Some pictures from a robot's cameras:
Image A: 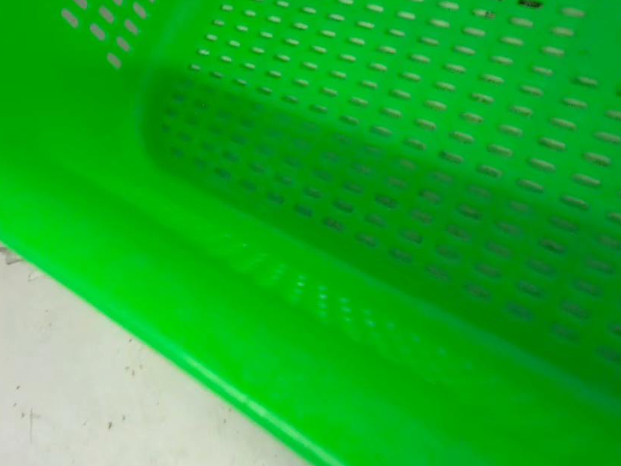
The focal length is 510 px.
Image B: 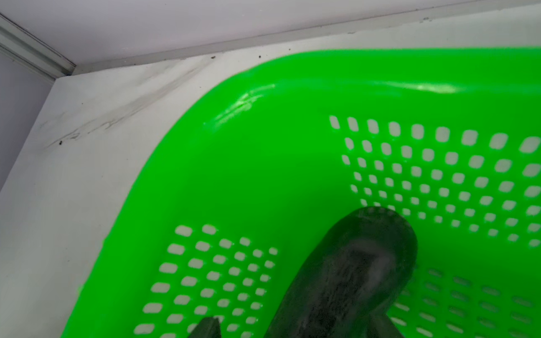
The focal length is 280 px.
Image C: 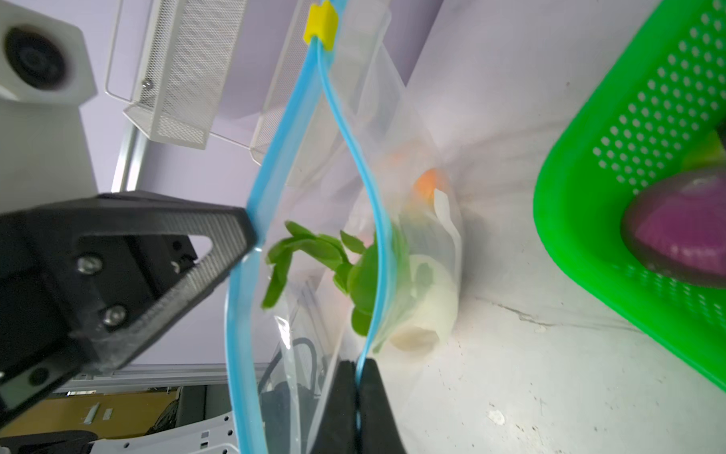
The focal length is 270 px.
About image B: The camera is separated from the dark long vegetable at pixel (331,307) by 4.8 inches.
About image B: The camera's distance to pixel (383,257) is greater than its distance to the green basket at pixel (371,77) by 1.3 inches.
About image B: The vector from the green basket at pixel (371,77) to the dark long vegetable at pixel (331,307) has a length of 3.6 inches.
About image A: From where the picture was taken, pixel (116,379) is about 7.2 inches away.
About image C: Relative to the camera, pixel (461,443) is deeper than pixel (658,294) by 5.7 inches.
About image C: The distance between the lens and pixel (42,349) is 4.0 inches.
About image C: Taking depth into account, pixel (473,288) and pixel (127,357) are 12.4 inches apart.
